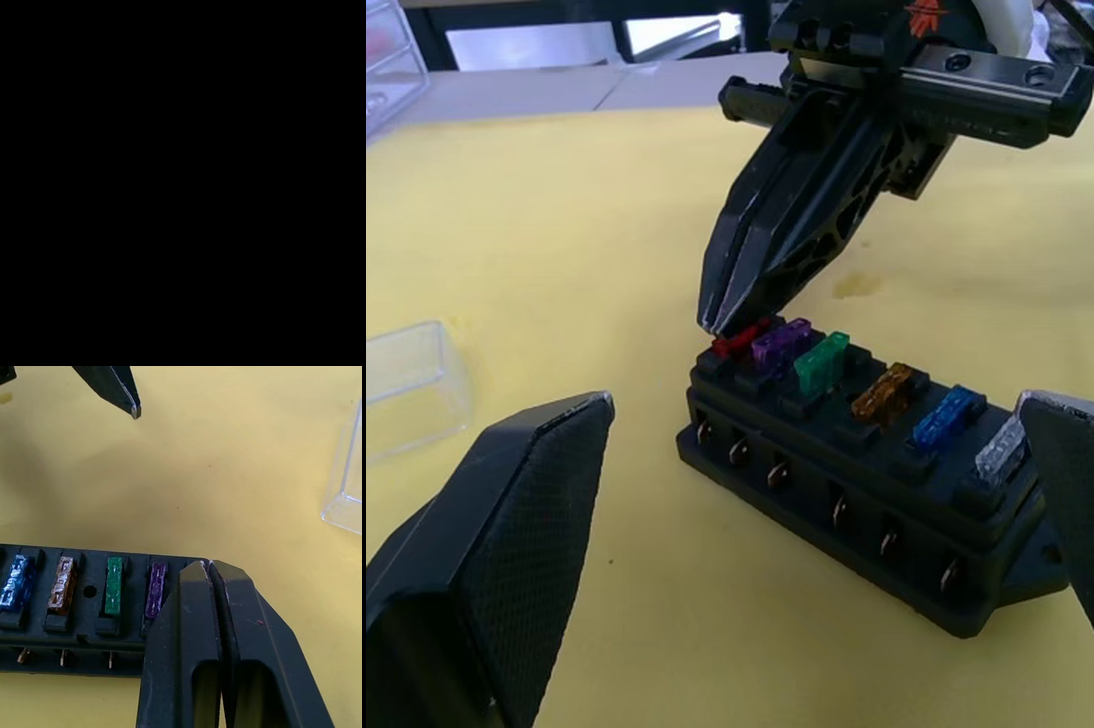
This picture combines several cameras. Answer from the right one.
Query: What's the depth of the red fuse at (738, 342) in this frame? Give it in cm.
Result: 16.6
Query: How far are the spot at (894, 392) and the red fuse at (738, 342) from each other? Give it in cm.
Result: 4.5
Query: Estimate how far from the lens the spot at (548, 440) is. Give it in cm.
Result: 7.8
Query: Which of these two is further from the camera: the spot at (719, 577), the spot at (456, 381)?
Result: spot at (456, 381)
